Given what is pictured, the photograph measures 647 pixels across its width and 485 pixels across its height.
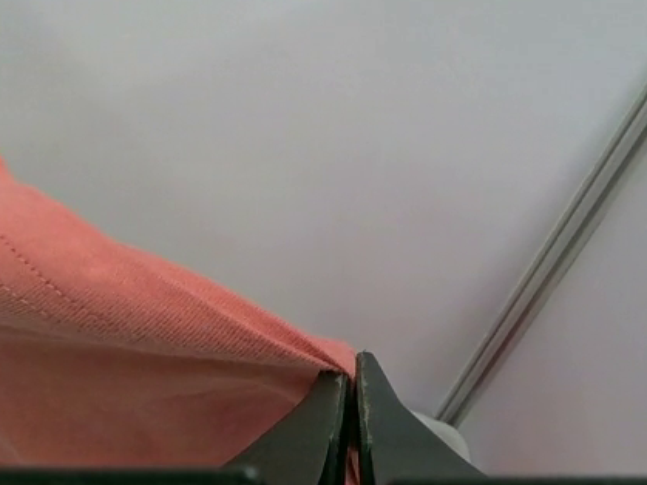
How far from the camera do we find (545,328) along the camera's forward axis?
2.430 feet

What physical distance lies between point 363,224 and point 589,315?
0.29m

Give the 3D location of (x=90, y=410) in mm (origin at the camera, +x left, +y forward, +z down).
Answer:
(59, 154, 43)

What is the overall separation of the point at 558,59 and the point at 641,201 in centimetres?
17.6

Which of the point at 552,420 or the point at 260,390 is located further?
the point at 552,420

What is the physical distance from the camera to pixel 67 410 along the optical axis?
155 mm

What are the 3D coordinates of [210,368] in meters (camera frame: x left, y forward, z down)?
(0.026, 0.143, 0.030)

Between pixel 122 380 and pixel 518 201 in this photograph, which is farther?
pixel 518 201

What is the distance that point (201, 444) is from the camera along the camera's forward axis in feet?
0.51

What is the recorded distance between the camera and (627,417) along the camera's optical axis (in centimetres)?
53.5

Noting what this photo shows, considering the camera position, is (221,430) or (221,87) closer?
(221,430)

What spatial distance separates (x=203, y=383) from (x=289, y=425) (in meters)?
0.06

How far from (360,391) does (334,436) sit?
0.02m

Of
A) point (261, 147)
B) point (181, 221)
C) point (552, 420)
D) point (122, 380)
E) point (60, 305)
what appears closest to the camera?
point (60, 305)

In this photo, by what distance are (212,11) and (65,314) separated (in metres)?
0.58

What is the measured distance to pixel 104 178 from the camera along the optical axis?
76.4 cm

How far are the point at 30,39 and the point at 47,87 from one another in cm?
5.2

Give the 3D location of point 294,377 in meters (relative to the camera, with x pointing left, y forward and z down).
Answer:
(0.007, 0.140, 0.031)

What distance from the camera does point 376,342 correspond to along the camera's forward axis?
33.90 inches

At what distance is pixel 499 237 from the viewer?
756mm

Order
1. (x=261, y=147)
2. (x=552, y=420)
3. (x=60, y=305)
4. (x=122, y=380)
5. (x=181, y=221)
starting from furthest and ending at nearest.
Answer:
(x=181, y=221) > (x=261, y=147) > (x=552, y=420) > (x=122, y=380) > (x=60, y=305)

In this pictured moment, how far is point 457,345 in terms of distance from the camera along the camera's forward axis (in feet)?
2.79

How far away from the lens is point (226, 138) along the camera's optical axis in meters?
0.72
